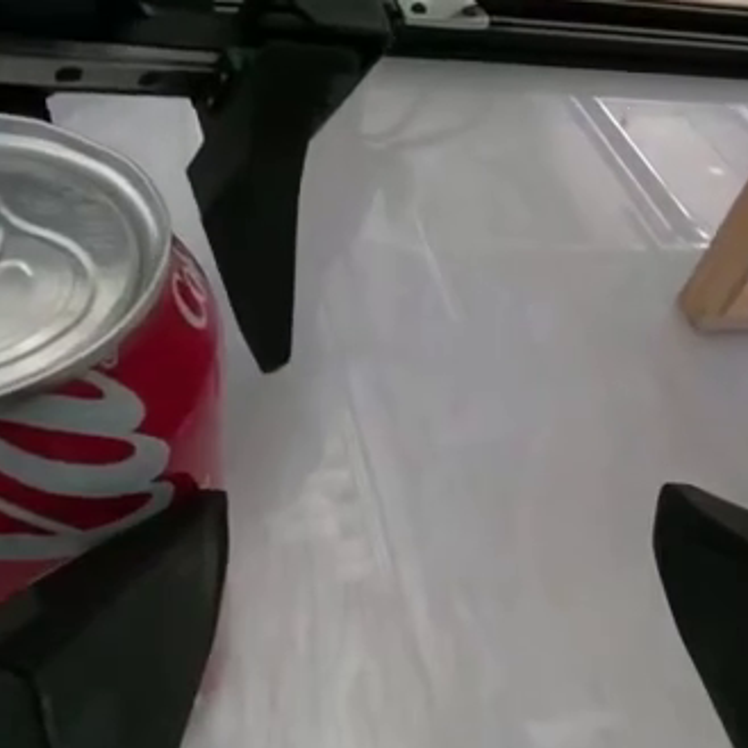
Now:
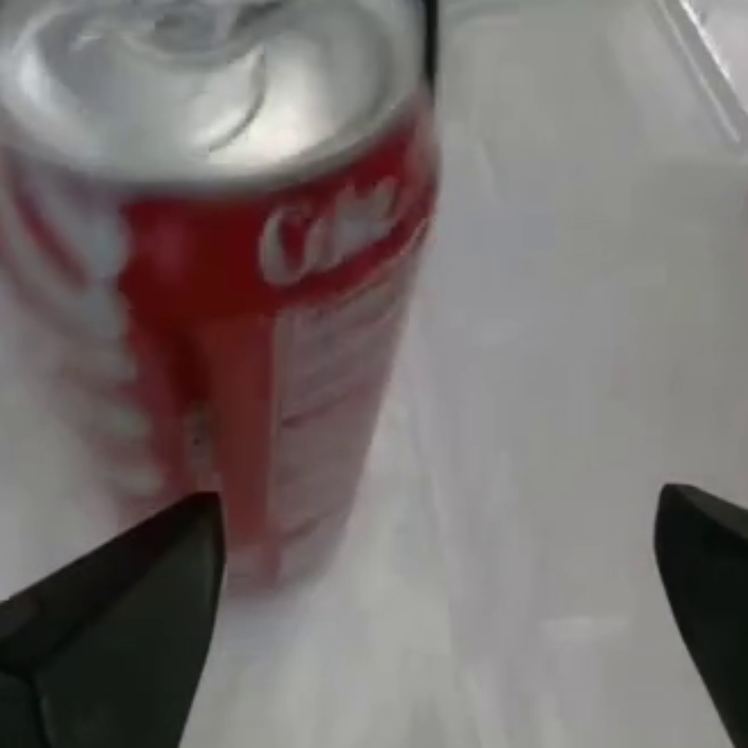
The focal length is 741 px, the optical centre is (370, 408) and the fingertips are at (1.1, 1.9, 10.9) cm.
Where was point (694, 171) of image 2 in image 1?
[627, 270]
